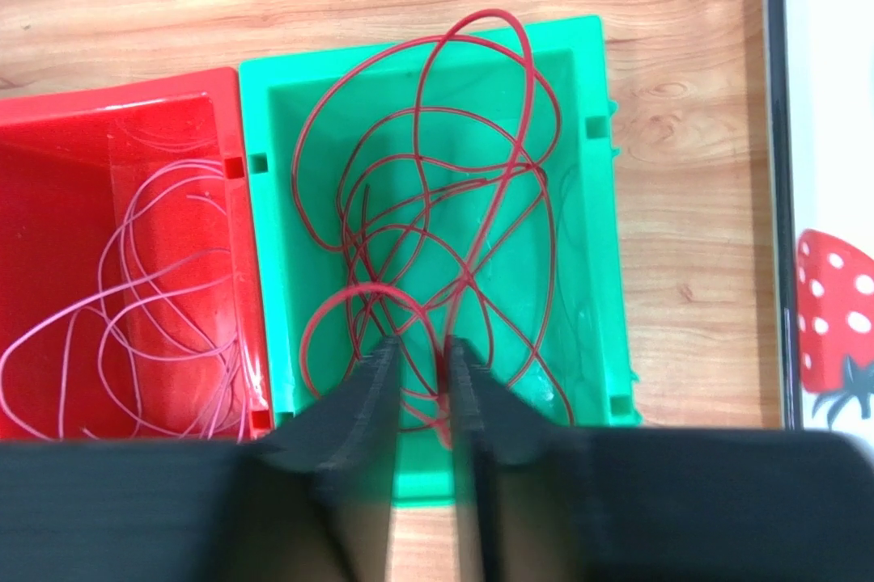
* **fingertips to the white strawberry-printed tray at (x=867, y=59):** 23.1 cm
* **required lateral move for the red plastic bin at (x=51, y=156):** Left
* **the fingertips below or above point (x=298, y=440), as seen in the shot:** Above
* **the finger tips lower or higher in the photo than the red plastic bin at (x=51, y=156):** Lower
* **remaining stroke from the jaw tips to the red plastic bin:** 10.4 cm
